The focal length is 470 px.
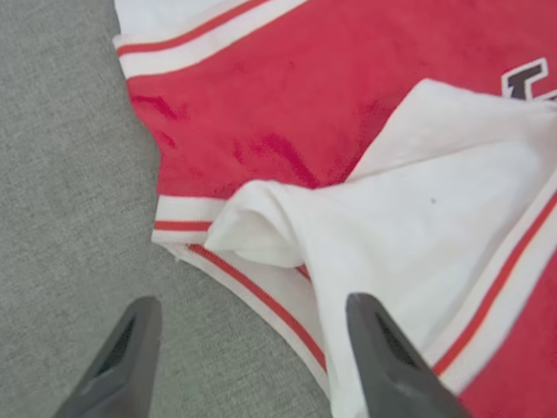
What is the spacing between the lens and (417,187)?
0.605 feet

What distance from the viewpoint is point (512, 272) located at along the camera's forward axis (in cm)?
17.9

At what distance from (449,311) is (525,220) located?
0.152 feet

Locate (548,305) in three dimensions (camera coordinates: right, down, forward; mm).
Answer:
(104, 37, 180)

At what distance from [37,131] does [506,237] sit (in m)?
0.208

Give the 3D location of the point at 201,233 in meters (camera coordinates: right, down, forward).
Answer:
(-0.032, 0.010, 0.189)

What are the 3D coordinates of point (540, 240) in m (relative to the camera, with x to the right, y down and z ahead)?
(0.100, 0.012, 0.181)

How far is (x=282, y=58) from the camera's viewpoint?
0.222 meters

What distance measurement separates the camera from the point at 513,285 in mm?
178

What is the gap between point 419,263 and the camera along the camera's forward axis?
0.177 m

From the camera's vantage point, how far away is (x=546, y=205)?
0.185 m

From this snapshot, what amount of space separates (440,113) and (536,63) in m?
0.063

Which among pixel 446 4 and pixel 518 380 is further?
pixel 446 4

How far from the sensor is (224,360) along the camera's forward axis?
175 millimetres

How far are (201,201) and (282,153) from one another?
41mm

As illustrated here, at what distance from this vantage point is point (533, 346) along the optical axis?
17.6 cm

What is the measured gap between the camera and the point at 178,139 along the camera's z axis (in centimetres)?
20.6

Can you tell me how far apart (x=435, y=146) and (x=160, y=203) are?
118 millimetres

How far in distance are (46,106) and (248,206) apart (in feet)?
0.408
